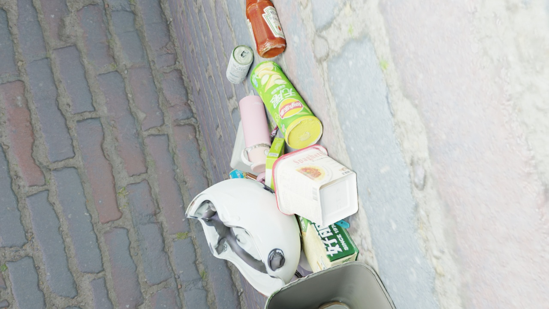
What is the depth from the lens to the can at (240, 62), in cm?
108.1
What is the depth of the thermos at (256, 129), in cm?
99.8
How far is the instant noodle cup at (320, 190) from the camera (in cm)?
67.1
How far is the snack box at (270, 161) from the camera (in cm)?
88.9
